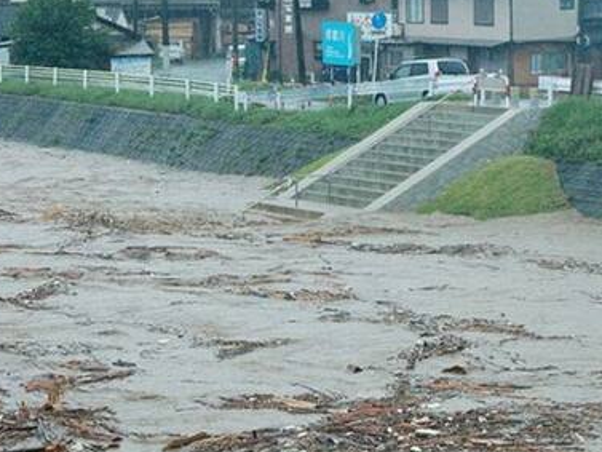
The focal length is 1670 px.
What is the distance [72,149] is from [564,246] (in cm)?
2305

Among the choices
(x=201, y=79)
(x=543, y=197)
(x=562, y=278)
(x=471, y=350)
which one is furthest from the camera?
(x=201, y=79)

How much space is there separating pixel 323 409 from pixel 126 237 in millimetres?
14351

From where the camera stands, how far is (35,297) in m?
23.1

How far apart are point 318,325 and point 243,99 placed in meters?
22.2

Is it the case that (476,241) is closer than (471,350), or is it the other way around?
(471,350)

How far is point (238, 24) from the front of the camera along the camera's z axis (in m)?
74.9

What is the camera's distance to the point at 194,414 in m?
16.0

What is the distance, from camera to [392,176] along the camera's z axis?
34137 mm

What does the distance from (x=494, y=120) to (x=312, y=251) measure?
7990 millimetres

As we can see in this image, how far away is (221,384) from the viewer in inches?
688

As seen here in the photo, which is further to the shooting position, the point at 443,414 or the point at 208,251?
the point at 208,251

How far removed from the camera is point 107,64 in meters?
58.3

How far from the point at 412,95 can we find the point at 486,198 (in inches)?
378

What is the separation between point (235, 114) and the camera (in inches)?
1669

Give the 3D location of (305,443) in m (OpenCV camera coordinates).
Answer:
(0.04, 1.88, 14.51)

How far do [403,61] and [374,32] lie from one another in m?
9.41

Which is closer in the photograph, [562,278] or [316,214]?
[562,278]

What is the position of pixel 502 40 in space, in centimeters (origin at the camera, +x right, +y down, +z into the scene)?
(632, -582, 5213)

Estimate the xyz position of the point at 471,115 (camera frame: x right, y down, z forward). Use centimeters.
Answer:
(364, -235, 3544)

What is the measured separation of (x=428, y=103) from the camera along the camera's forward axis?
1469 inches

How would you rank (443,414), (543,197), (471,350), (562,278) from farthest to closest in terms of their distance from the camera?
(543,197) → (562,278) → (471,350) → (443,414)

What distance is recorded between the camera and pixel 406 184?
33133mm
